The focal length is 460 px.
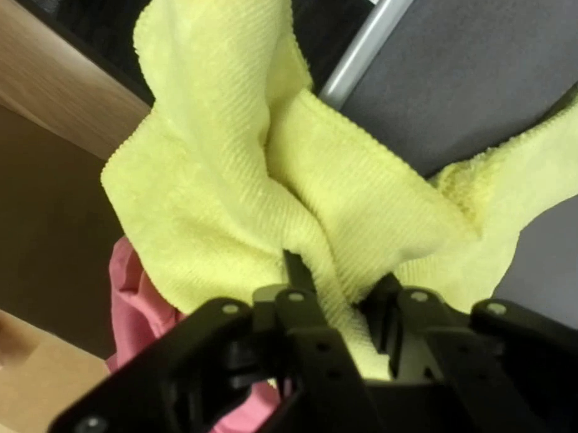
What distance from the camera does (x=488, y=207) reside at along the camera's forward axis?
0.153m

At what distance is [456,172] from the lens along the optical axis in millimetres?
156

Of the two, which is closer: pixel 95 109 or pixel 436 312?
pixel 436 312

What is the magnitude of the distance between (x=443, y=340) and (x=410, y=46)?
0.086 meters

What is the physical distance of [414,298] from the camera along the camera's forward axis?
13.1cm

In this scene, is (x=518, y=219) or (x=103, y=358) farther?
(x=103, y=358)

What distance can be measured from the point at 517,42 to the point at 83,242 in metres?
0.405

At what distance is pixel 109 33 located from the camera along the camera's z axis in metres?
1.188

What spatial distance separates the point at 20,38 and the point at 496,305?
560mm

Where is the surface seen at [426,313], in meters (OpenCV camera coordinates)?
(0.036, 0.025, 0.124)

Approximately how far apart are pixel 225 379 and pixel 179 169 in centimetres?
7.8

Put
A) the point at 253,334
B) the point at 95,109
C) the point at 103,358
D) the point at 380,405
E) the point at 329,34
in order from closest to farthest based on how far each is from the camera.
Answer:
the point at 380,405 < the point at 253,334 < the point at 103,358 < the point at 95,109 < the point at 329,34

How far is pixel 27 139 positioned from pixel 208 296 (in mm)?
460

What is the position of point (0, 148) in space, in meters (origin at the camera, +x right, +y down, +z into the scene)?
(-0.315, -0.074, 0.475)

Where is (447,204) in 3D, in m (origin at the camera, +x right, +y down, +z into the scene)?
(0.049, -0.004, 0.146)

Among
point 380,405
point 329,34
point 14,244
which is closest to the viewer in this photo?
point 380,405

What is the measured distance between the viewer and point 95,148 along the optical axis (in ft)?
1.806

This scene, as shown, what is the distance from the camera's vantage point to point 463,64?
0.141 metres

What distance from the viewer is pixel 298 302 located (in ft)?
0.412

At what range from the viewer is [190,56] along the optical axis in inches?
4.97

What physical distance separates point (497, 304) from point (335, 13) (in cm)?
112.7

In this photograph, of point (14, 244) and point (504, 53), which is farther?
point (14, 244)

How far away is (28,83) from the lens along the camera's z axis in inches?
20.37
